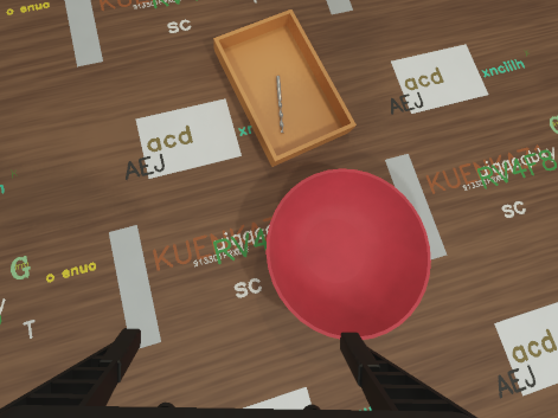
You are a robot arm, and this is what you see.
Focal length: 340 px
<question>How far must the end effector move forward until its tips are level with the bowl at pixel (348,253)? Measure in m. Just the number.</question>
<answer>0.22</answer>
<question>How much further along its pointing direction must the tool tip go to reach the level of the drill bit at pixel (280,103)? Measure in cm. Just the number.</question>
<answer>26</answer>
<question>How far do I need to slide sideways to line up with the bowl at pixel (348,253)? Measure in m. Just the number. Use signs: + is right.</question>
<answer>+0.11</answer>
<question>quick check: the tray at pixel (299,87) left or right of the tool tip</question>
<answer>right</answer>
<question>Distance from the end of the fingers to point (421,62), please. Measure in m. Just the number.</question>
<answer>0.42</answer>
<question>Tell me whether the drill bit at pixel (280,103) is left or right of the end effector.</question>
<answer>right</answer>
